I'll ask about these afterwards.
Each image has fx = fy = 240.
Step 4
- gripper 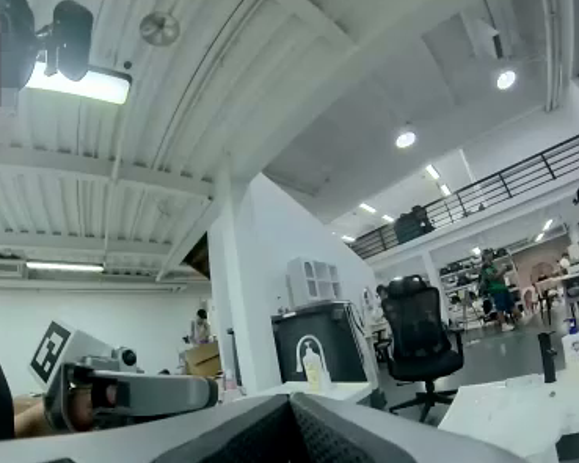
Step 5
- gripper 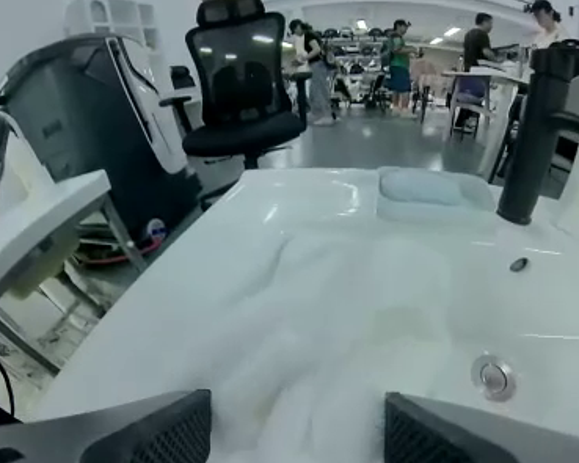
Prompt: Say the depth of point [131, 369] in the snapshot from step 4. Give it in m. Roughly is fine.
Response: 0.2 metres.

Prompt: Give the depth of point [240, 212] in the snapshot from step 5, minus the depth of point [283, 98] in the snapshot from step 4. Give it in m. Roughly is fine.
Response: -1.5 metres.

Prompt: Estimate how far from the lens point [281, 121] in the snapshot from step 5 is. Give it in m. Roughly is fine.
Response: 1.0 metres.

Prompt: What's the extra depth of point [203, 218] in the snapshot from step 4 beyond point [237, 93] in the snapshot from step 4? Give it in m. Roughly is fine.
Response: 1.0 metres.

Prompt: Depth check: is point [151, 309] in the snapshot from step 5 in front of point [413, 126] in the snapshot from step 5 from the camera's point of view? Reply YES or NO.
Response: YES.

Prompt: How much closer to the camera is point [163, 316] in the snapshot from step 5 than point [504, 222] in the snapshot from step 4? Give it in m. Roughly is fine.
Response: 4.7 metres.

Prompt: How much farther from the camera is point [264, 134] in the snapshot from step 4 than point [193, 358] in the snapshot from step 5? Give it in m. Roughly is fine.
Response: 1.8 metres.

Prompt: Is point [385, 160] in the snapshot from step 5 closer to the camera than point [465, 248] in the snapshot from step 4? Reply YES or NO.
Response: YES.

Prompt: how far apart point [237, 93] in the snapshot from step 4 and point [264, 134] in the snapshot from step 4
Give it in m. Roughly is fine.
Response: 0.4 metres.

